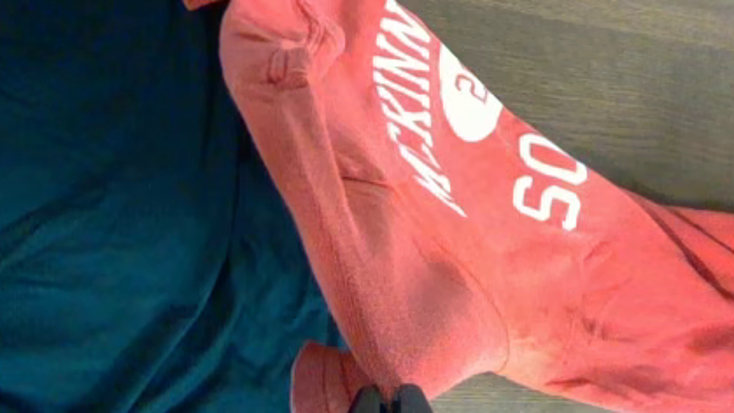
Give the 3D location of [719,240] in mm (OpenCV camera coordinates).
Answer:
(272, 26, 424)

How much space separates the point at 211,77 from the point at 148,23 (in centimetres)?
5.0

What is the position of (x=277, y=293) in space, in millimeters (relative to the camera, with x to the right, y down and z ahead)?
(-55, 54, 356)

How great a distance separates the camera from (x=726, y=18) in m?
0.484

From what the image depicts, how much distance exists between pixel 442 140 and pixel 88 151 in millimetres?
216

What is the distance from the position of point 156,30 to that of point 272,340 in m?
0.206

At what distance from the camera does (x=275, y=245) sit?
0.358 m

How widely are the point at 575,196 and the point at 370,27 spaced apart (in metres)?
0.184

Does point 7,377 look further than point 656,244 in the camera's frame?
No

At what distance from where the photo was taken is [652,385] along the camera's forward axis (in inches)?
15.74

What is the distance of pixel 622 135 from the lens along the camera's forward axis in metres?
0.444

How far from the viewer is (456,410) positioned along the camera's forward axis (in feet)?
1.264

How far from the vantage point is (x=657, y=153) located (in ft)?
1.471

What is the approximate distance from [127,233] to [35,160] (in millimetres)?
67

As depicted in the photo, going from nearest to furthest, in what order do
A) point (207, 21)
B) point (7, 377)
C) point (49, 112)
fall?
1. point (7, 377)
2. point (49, 112)
3. point (207, 21)

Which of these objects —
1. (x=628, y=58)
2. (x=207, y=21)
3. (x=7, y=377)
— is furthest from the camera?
(x=628, y=58)

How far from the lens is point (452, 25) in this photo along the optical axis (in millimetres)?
430

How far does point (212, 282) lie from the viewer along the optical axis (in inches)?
13.65

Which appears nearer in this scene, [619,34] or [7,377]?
[7,377]

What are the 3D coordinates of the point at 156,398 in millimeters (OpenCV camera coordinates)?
(-121, 111, 332)

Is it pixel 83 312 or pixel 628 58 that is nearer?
pixel 83 312

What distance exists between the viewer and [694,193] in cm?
44.9

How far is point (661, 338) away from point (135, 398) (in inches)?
14.02
